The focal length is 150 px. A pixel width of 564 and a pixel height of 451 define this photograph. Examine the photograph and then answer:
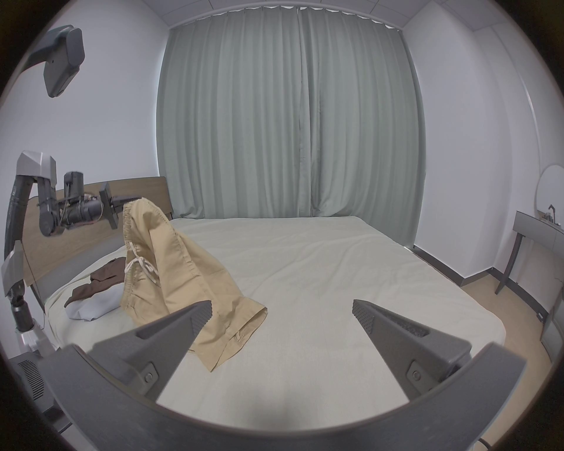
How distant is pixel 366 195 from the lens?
4.485ft

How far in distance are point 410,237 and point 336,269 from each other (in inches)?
59.18

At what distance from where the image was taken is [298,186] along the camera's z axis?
1.403 meters

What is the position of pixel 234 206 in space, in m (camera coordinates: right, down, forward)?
(-0.472, -0.196, 1.496)

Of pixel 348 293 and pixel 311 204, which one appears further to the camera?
pixel 311 204

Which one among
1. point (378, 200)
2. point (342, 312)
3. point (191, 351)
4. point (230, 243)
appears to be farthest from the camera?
point (378, 200)

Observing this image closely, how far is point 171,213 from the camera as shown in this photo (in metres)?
1.450

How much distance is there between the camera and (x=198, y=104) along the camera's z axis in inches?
43.80

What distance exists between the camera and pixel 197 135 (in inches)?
48.42

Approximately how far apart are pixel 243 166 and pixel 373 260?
1275 millimetres

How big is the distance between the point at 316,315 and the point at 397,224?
62.03 inches

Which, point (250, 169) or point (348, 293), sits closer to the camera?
point (348, 293)

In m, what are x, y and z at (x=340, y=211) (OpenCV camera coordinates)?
(0.583, -0.139, 1.437)

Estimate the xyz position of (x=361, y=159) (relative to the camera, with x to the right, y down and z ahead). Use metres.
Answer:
(0.754, -0.629, 1.269)

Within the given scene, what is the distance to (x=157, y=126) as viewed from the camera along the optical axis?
113.6cm

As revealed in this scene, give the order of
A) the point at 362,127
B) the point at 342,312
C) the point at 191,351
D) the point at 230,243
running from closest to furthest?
1. the point at 191,351
2. the point at 342,312
3. the point at 230,243
4. the point at 362,127

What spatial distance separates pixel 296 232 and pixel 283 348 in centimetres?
81.5

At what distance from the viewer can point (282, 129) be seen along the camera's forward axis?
1.236m

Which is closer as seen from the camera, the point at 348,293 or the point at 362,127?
the point at 348,293

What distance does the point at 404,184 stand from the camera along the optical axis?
50.40 inches

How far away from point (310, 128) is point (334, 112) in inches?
11.58

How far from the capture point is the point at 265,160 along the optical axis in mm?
1318

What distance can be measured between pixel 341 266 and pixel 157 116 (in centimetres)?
211.0
